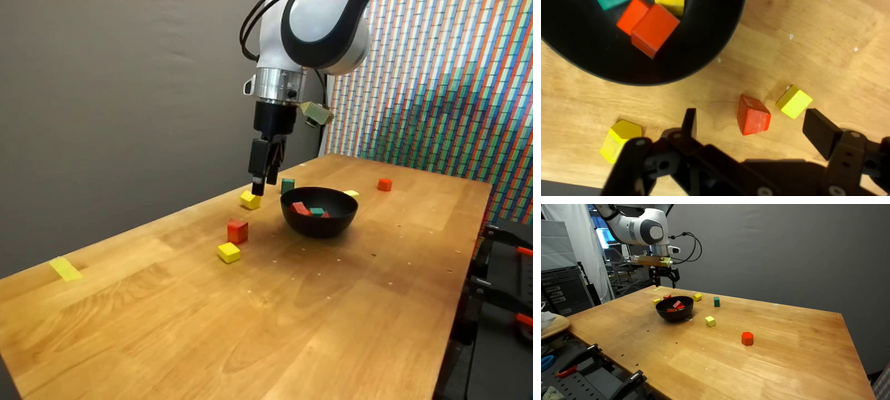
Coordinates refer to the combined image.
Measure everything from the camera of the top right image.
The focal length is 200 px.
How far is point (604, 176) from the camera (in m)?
0.300
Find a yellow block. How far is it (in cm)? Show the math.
Pixel: (794, 102)
Opposite edges: (783, 113), (803, 91)
Span in the image = √((803 - 783)² + (113 - 91)²) = 30 px
True span ≈ 3.7 cm
Distance = focal length × true span / span in the image = 200 × 3.7 / 30 = 24.7 cm
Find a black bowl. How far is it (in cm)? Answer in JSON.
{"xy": [702, 40], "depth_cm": 20.0}
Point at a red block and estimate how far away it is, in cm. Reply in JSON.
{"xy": [755, 117], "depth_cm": 24.2}
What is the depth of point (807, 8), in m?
0.234
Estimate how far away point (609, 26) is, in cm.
20.7
